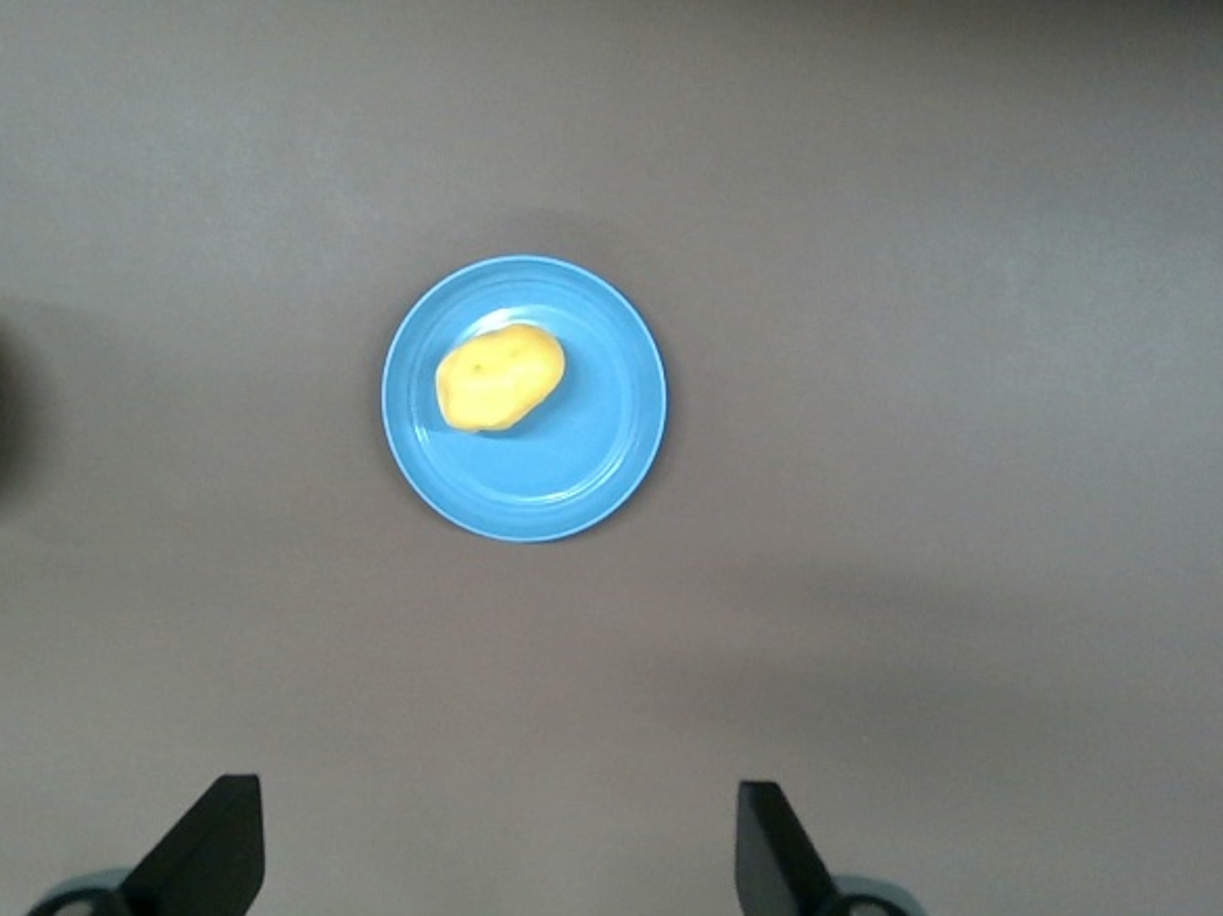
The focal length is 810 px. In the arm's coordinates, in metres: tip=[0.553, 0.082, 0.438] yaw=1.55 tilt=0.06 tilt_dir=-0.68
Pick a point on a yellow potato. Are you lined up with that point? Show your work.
Yellow potato: pixel (497, 374)
Going straight down, the gripper lands at: (563, 486)
Gap right in the image ≈ -0.041 m
Gap up in the image ≈ 0.082 m
Image right, in the arm's axes = (cos(yaw), sin(yaw)) = (cos(1.55), sin(1.55)) = (0.021, 1.000)
Image up, in the arm's axes = (-sin(yaw), cos(yaw)) = (-1.000, 0.021)
Move = gap right × image right + gap up × image up = -0.041 × (0.021, 1.000) + 0.082 × (-1.000, 0.021) = (-0.083, -0.039) m
Goal = tip + move = (0.553, 0.082) + (-0.083, -0.039) = (0.470, 0.043) m
Length of the move = √((-0.083)² + (-0.039)²) = 0.092 m
Lined up (within 0.02 m)? 0.092 ≥ 0.02, so no
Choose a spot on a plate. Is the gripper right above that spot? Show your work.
Plate: pixel (539, 480)
Going straight down, the gripper lands at: (563, 486)
Gap right in the image ≈ -0.017 m
Gap up in the image ≈ 0.005 m
Image right, in the arm's axes = (cos(yaw), sin(yaw)) = (cos(1.55), sin(1.55)) = (0.021, 1.000)
Image up, in the arm's axes = (-sin(yaw), cos(yaw)) = (-1.000, 0.021)
Move = gap right × image right + gap up × image up = -0.017 × (0.021, 1.000) + 0.005 × (-1.000, 0.021) = (-0.005, -0.017) m
Goal = tip + move = (0.553, 0.082) + (-0.005, -0.017) = (0.548, 0.065) m
Length of the move = √((-0.005)² + (-0.017)²) = 0.018 m
Lined up (within 0.02 m)? 0.018 < 0.02, so yes
